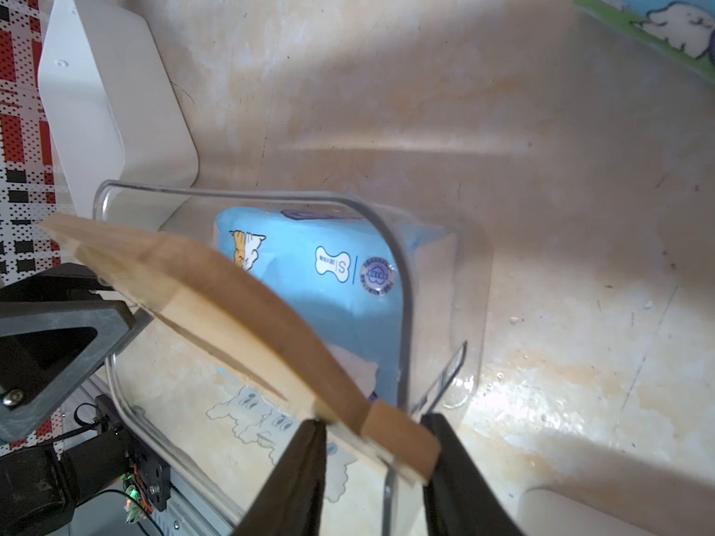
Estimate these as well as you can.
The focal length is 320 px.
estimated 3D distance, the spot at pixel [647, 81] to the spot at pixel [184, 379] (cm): 43
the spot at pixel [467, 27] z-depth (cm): 16
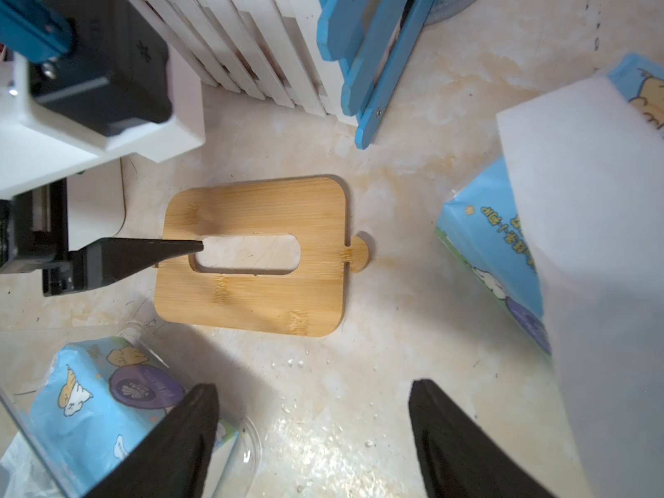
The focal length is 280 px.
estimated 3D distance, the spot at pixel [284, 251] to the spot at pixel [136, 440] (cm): 14
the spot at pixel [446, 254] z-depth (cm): 19
